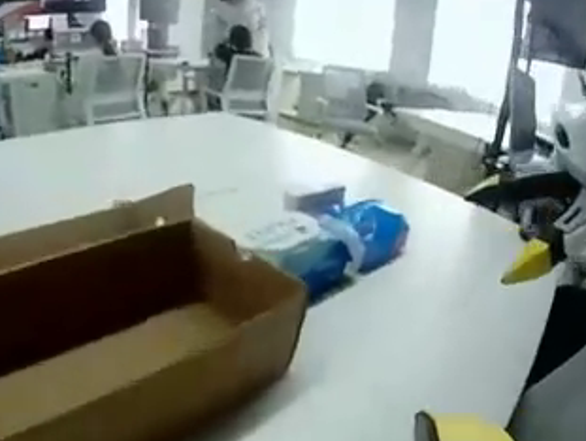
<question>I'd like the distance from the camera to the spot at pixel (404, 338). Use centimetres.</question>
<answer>42.4cm</answer>
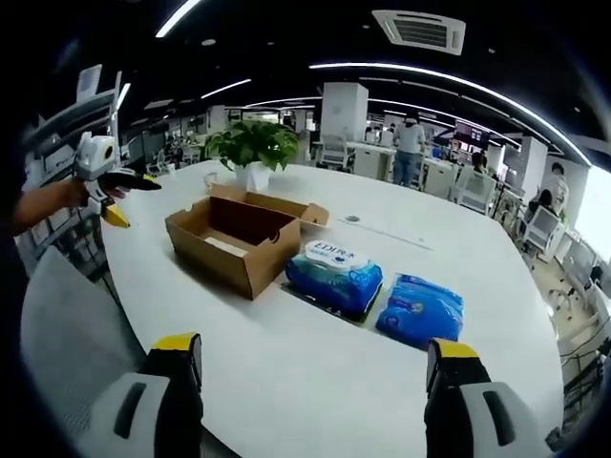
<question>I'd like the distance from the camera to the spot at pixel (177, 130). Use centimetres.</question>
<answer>466.1cm</answer>
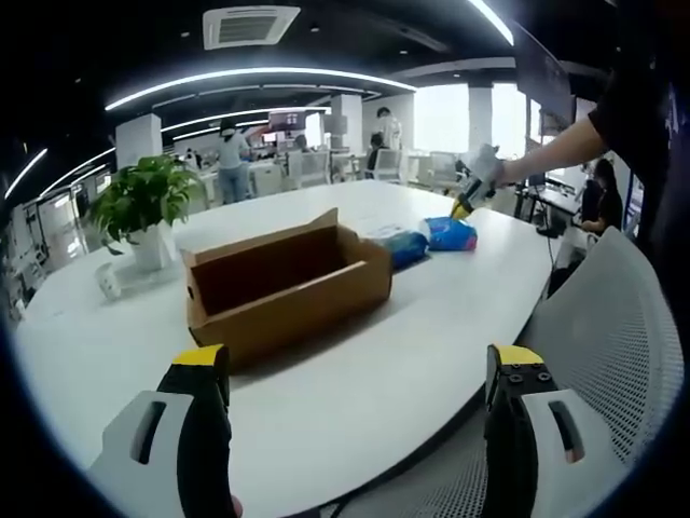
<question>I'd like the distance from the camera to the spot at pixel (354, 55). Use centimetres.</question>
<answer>343.5cm</answer>
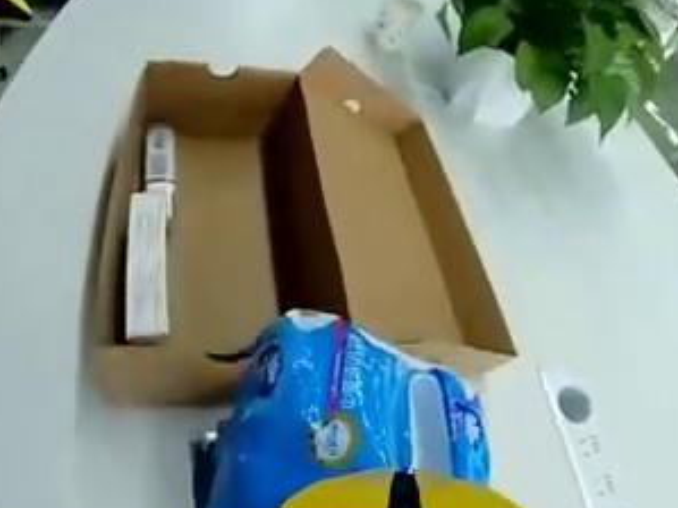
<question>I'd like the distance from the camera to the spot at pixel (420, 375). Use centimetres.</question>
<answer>15.3cm</answer>
